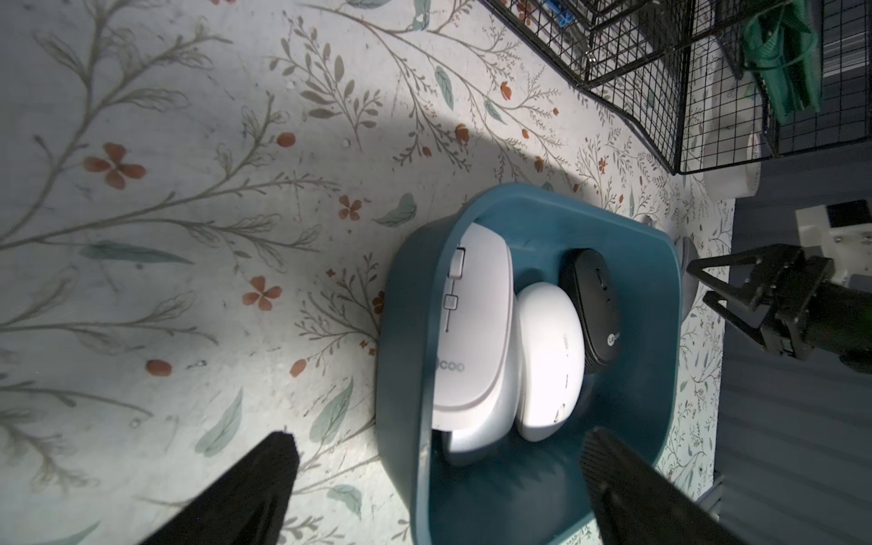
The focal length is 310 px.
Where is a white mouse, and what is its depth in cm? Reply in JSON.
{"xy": [546, 316], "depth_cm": 20.4}
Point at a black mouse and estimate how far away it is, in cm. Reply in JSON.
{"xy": [586, 279], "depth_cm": 24.0}
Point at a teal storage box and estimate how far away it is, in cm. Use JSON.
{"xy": [516, 498], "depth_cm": 17.6}
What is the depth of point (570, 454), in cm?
22.2
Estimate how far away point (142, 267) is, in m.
0.111
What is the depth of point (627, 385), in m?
0.265
